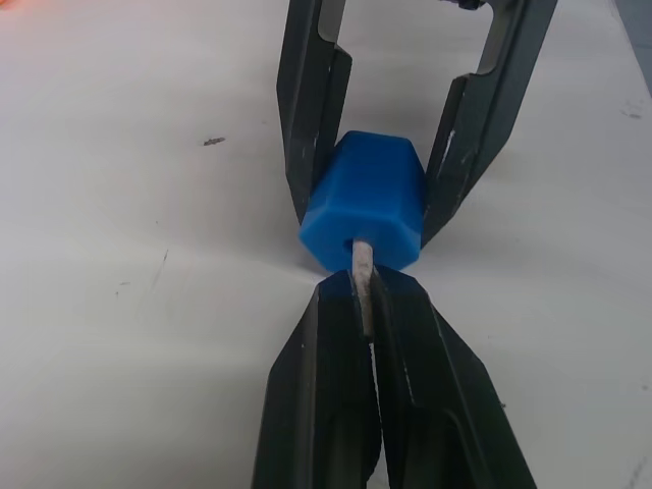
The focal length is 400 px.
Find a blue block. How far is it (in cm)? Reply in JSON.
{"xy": [368, 198], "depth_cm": 9.9}
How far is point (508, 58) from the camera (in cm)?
8.6
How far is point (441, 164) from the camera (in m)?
0.099
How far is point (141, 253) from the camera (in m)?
0.127
